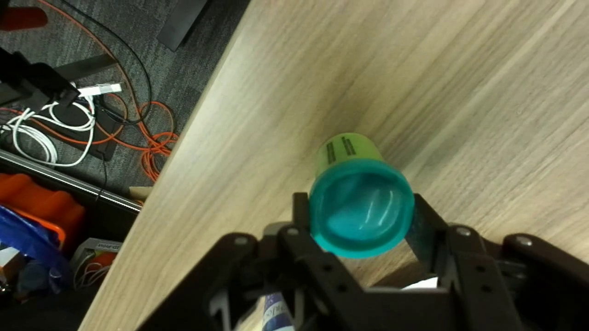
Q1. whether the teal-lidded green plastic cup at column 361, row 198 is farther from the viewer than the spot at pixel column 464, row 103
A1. nope

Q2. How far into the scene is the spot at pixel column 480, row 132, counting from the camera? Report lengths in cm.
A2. Its depth is about 19.4 centimeters.

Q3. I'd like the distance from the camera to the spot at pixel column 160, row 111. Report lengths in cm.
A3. Depth: 130.7 centimeters.

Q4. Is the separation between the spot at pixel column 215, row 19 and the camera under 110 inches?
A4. yep

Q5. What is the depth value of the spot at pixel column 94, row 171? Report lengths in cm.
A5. 142.3 centimeters from the camera.

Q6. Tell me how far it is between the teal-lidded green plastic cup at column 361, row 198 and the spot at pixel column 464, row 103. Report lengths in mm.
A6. Close to 86 millimeters.

